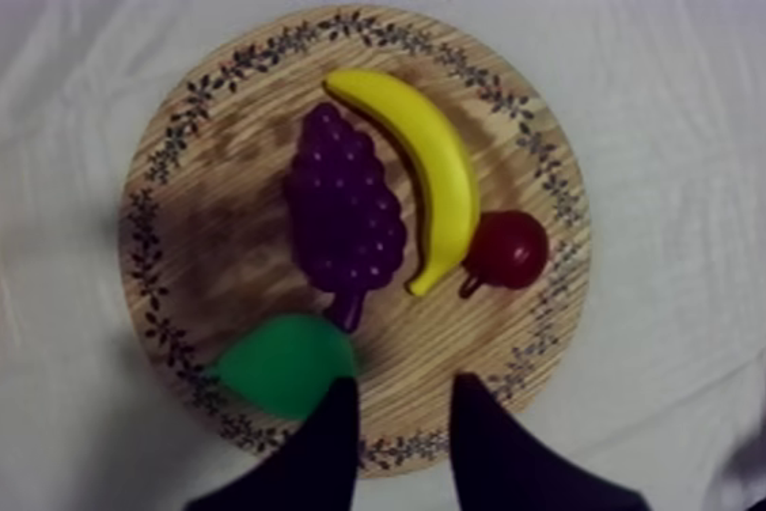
What is the real-world size of the grapes at its longest?
a) 3.1 centimeters b) 11.0 centimeters c) 5.8 centimeters
b
Check whether the grapes measures more than 4 centimeters from side to side.
a) Yes b) No
a
Find the depth of the grapes.
a) 20.6 centimeters b) 30.5 centimeters c) 45.4 centimeters d) 13.9 centimeters
b
Tell me the distance from the camera to the pear.
a) 15.0 centimeters b) 30.4 centimeters
b
